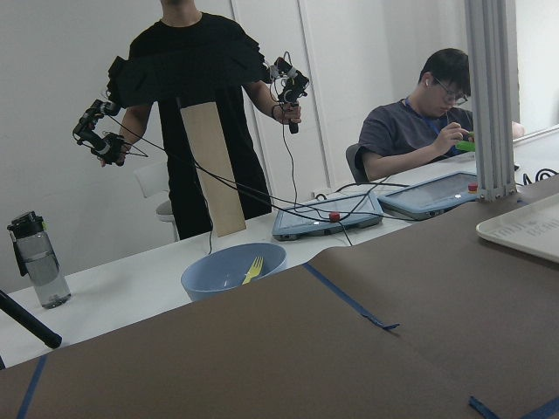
Q: how far away is the spot at [395, 244] from the camera in this shot
Give it in centimetres.
A: around 66.1 cm
Q: What depth would a depth sensor at the camera report for the spot at [31, 306] (centimetres)?
A: around 100.8 cm
Q: Which one is more distant from the lens: the spot at [230, 57] or the spot at [24, 51]?
A: the spot at [24, 51]
